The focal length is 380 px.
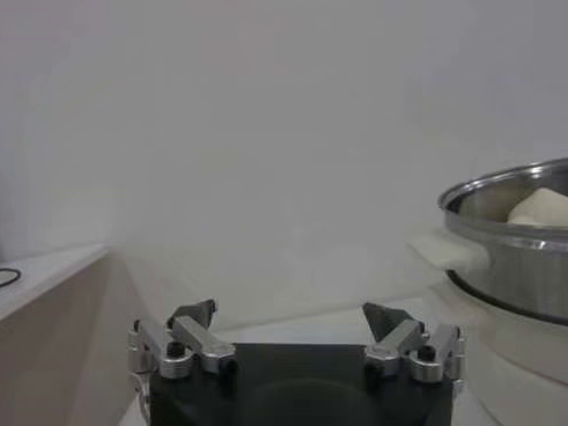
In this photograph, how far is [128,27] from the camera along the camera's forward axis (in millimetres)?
631

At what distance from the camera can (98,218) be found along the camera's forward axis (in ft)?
2.25

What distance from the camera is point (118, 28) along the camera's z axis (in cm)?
63.2

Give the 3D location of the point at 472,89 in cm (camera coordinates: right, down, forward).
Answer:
(29.9, -19.5, 61.4)

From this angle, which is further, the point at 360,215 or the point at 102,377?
the point at 102,377

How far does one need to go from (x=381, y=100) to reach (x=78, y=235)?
1.930 ft

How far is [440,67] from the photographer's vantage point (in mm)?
611

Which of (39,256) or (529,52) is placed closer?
(529,52)

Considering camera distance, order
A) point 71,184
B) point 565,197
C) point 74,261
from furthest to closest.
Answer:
point 71,184 > point 74,261 > point 565,197

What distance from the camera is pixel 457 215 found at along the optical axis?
352mm

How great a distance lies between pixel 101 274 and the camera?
0.70 m

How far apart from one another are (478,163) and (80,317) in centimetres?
77.1

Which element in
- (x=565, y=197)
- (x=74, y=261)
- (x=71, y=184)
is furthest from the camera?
(x=71, y=184)

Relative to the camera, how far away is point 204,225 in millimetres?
674

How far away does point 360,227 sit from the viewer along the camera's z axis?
2.155 feet

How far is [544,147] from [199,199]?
1.887 feet

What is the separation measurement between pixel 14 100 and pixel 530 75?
2.844 ft

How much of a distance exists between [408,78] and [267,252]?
1.213ft

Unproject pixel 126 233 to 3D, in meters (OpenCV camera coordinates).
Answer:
(-0.287, 0.037, 0.687)

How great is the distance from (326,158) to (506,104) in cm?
29.4

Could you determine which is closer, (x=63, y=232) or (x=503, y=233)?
(x=503, y=233)

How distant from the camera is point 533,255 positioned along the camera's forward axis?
0.926 feet

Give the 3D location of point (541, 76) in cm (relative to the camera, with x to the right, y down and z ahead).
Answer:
(40.3, -21.2, 60.5)
